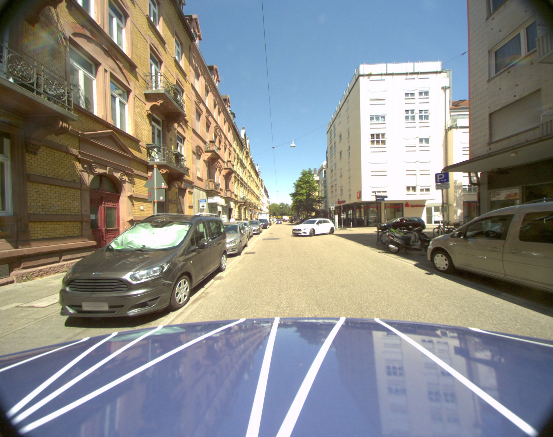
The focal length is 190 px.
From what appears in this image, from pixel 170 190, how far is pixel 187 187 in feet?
7.67

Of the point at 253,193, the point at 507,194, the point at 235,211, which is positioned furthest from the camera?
the point at 253,193

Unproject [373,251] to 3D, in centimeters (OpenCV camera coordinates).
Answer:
(457, 147, 922)

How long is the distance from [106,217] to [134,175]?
2.28m

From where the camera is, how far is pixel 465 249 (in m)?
4.60

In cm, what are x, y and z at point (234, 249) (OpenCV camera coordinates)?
(-175, 116, 790)

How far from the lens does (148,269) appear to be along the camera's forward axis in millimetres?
2858

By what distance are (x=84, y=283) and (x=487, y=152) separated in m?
13.8

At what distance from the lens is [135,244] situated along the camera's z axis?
340 centimetres

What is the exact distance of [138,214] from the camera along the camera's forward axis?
30.0 ft

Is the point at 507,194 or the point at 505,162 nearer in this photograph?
the point at 505,162

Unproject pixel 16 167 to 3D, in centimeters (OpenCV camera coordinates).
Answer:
(-666, -135, 494)

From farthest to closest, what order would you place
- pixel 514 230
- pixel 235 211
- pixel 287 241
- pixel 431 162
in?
pixel 235 211 → pixel 431 162 → pixel 287 241 → pixel 514 230

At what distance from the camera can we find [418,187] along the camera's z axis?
876 inches

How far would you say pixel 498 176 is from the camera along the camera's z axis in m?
8.53

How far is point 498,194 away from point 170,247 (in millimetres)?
12908

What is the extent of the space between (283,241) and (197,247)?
991 cm

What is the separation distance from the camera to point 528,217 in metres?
3.57

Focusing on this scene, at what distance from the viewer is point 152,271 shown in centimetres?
283

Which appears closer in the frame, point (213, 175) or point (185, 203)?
point (185, 203)

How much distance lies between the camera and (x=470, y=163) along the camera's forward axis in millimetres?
7724

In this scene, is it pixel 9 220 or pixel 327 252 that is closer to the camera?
pixel 9 220

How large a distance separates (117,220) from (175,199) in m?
5.02
